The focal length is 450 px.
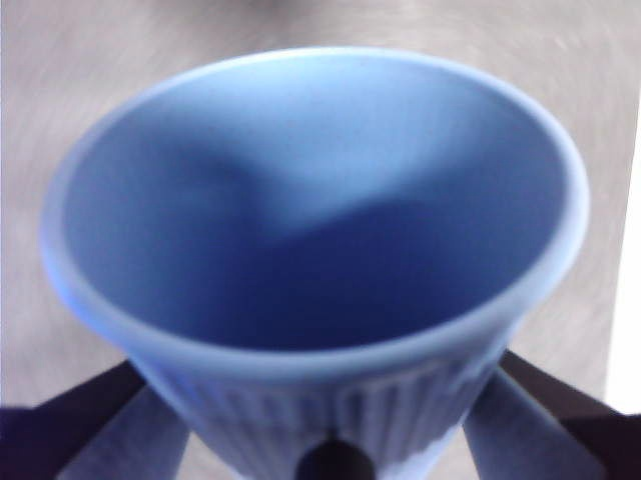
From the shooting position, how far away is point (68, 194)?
0.070 metres

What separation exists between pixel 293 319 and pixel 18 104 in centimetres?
12.4

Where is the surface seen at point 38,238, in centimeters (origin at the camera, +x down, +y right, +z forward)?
(0.0, -11.1, 17.3)

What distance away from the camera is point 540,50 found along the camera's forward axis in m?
0.390

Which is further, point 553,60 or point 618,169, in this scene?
point 618,169

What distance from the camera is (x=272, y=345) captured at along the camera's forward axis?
13.8cm

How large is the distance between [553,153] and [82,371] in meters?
0.199

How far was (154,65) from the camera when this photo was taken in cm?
18.6

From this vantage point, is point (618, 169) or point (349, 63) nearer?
point (349, 63)

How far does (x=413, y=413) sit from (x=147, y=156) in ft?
0.228

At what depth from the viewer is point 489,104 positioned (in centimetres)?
9.0

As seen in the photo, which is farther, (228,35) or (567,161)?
(228,35)

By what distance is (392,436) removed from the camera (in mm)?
74

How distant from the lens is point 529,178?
0.081 meters

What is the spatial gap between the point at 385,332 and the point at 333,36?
17.2 cm

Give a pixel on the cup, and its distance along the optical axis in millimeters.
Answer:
(311, 230), 127 millimeters

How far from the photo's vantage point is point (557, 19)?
0.397 meters

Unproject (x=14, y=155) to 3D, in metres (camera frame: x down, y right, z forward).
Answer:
(-0.030, -0.112, 0.162)
